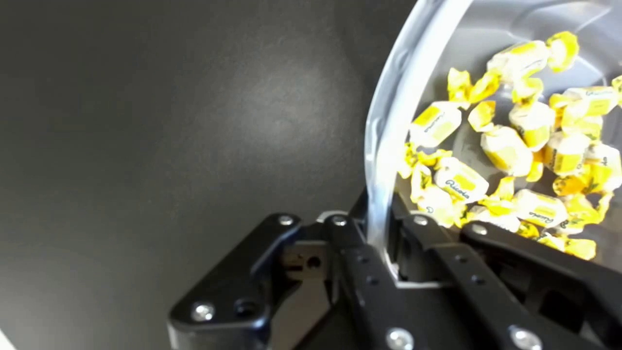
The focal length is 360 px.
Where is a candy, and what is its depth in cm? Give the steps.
Location: (531, 121)
Edges: (524, 105), (548, 140)
Span in the image = √((548 − 524)² + (140 − 105)²) = 42 px
Physical span ≈ 2.2 cm
Depth = focal length × physical span / span in the image = 360 × 2.2 / 42 = 18.9 cm
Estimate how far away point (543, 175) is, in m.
0.198
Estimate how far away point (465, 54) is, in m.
0.186
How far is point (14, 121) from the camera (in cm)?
28.1
